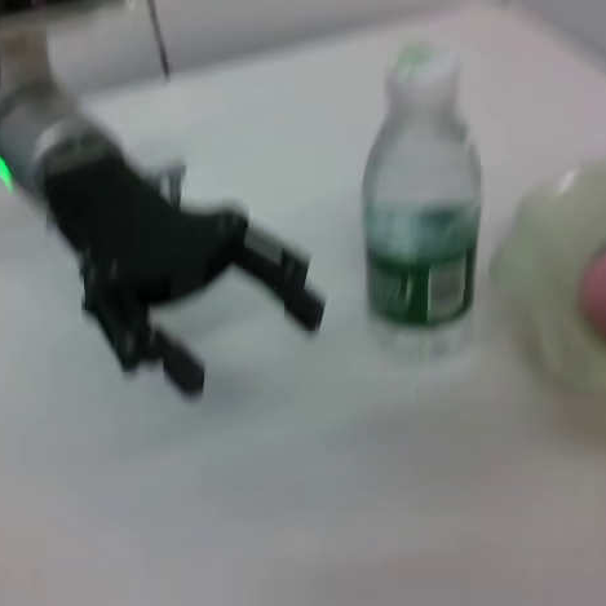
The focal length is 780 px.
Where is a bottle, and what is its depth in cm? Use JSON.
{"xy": [421, 219], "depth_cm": 38.1}
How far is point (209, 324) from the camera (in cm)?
50.2
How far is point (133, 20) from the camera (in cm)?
79.4
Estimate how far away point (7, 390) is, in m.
0.486
